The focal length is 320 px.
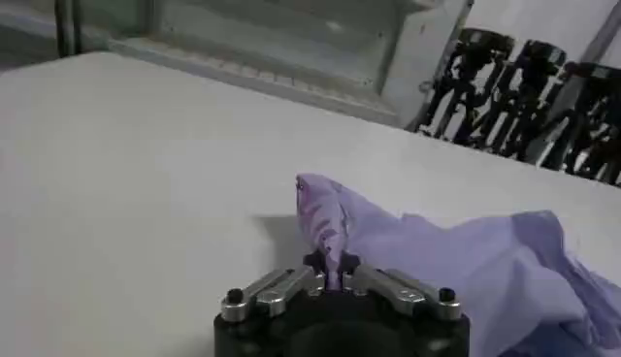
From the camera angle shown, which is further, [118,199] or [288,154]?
[288,154]

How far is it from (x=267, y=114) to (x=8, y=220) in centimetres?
36.5

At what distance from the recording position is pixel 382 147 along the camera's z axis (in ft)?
1.767

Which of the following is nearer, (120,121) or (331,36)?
(120,121)

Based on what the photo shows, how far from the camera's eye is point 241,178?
328 mm

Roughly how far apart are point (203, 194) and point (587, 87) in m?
1.560

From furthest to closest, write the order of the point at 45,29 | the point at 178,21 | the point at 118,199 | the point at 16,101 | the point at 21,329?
the point at 178,21, the point at 45,29, the point at 16,101, the point at 118,199, the point at 21,329

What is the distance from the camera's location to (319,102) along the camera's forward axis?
101.6 cm

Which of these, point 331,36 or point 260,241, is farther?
point 331,36

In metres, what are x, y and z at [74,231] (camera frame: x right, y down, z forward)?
(-0.159, 0.033, 0.212)

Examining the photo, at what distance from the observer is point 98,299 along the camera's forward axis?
177 millimetres

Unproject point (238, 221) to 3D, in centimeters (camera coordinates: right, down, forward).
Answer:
(-6.1, 3.3, 26.9)

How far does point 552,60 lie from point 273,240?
137.0 centimetres

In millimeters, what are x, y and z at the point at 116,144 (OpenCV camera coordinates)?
(-196, -39, 320)

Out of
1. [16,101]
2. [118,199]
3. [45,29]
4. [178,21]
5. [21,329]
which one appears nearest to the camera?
[21,329]

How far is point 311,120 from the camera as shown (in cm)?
56.0

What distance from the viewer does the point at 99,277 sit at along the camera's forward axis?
0.188 m

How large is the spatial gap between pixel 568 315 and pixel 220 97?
1.677ft

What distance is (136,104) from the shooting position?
41.7 cm

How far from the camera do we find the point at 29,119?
1.029 ft

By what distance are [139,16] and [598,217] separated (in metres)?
1.363

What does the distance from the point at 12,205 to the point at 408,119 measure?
1381 mm

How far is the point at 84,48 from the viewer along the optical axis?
83.2 centimetres
